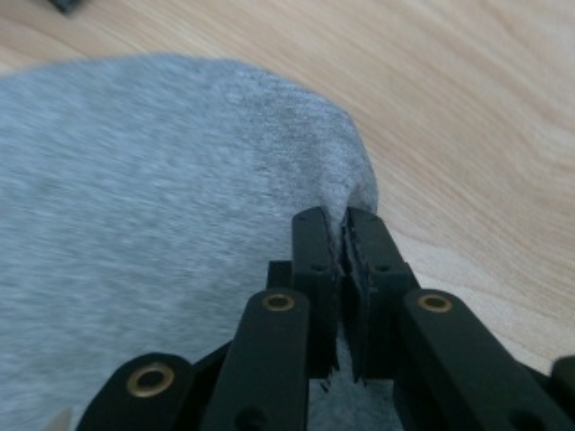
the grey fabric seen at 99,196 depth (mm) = 126
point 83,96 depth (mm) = 134
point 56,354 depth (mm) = 116
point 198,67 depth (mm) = 135
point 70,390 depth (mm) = 113
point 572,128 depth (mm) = 134
